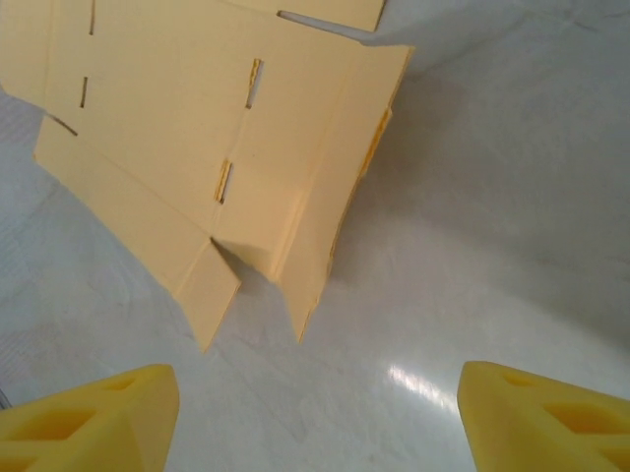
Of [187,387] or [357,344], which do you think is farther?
[187,387]

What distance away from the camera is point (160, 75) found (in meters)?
0.20

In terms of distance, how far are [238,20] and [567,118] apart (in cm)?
13.3

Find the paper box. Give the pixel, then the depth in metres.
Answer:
(178, 118), 0.196 metres

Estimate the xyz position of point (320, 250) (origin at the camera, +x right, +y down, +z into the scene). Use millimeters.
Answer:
(3, 4, 125)

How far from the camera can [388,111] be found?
0.330 ft

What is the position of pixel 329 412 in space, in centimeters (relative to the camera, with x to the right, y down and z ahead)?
(0.8, 7.3, 16.0)

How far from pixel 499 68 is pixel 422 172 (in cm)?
3.6

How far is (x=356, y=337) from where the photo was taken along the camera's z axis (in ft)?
0.49

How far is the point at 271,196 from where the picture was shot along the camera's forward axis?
166 mm

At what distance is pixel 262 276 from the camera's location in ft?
0.57

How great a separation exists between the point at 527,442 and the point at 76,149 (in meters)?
0.30

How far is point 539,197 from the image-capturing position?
10.8 centimetres

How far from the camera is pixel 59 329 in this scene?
31.5cm

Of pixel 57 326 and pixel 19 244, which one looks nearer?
pixel 57 326

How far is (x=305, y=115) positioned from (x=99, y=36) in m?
0.17

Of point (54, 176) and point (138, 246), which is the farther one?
point (54, 176)

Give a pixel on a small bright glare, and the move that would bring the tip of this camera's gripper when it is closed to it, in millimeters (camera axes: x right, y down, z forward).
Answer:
(418, 386), offset (37, 18, 43)

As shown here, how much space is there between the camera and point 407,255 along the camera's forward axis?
0.436 ft
